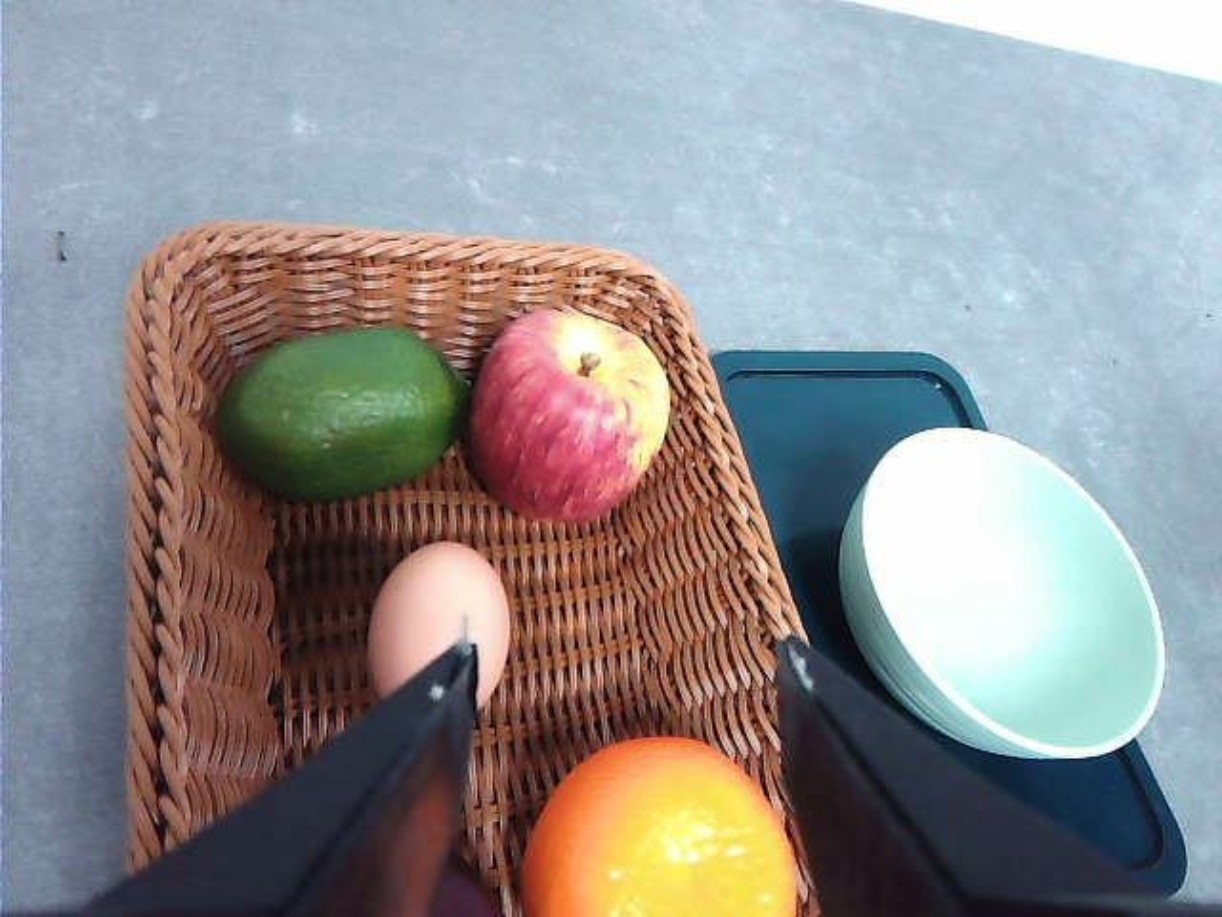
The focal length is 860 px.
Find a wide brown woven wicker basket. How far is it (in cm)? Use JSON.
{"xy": [182, 575], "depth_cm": 23.7}
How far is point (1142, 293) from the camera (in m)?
0.612
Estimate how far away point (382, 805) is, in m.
0.086
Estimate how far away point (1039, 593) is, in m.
0.403
